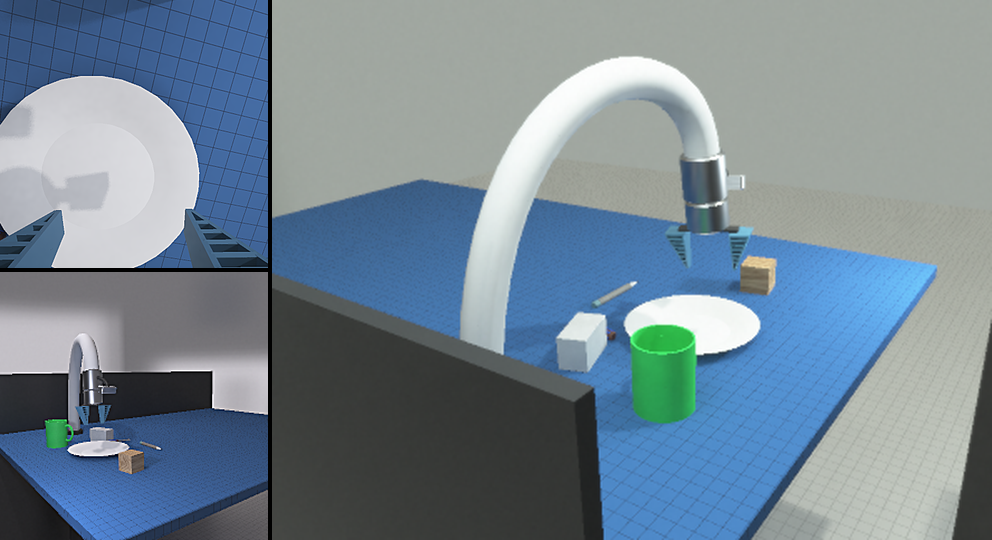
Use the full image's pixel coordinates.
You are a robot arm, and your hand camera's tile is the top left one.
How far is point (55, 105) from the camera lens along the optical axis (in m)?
0.218

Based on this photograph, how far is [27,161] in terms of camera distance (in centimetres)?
23.0

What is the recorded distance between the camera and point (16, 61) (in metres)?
0.224

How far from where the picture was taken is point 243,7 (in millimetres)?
226

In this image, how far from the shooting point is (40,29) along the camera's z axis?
22.1 cm

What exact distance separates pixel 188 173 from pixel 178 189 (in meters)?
0.025

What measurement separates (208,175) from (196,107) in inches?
3.45

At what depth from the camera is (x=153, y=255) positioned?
9.46 inches

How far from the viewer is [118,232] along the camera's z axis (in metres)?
0.250

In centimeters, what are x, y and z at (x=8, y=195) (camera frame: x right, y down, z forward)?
(-14.1, 7.0, 22.8)

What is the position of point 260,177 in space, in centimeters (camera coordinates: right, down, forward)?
(16.5, 5.7, 25.5)

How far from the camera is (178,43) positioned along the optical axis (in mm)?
228

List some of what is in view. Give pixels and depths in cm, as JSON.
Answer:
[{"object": "plate", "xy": [95, 171], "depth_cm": 24.0}]

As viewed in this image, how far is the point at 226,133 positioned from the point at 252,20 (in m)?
0.131
